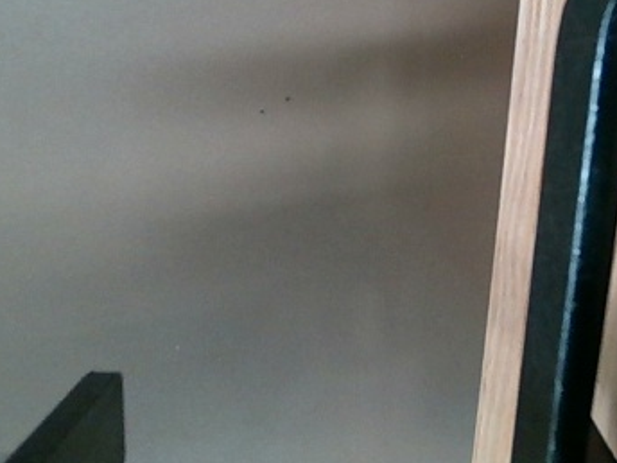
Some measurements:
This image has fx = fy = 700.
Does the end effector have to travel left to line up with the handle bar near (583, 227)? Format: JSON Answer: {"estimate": false}
